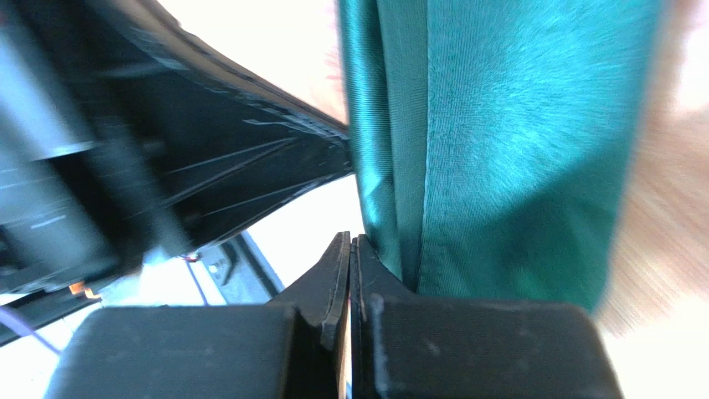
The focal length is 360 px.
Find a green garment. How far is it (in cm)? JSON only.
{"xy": [496, 85], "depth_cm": 10.9}
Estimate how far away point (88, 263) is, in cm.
9.9
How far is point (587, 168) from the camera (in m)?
0.098
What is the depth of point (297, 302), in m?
0.076
